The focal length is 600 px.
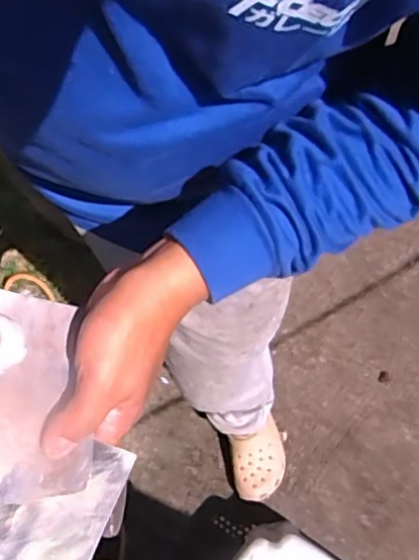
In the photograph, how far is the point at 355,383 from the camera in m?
1.351

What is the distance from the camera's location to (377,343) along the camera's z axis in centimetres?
138.4

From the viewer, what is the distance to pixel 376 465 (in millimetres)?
1263

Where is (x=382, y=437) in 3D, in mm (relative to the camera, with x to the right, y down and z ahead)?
(390, 355, 1311)

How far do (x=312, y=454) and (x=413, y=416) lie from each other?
242mm

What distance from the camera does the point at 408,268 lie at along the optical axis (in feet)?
4.752

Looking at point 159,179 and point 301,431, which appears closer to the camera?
point 159,179

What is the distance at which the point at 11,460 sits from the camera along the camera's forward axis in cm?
35.7

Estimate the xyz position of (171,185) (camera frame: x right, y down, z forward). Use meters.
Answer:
(-0.028, -0.068, 0.454)

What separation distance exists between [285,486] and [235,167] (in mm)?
1049

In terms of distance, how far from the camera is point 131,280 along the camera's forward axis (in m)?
0.366

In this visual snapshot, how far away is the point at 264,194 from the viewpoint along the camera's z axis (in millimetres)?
375

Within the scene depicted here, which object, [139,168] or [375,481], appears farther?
[375,481]

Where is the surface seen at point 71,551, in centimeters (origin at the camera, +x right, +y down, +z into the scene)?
(-8.4, 16.3, 34.3)

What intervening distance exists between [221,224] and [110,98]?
9.6 cm

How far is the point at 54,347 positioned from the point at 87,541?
12.3 centimetres

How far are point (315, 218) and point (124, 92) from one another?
135 millimetres

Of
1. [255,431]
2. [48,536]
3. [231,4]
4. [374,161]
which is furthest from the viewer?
[255,431]

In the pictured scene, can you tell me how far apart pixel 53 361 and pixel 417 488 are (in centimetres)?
112.2

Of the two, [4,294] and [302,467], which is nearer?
[4,294]

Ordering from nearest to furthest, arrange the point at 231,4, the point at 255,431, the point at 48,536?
the point at 231,4 → the point at 48,536 → the point at 255,431

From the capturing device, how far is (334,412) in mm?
1325

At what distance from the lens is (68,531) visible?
13.67 inches
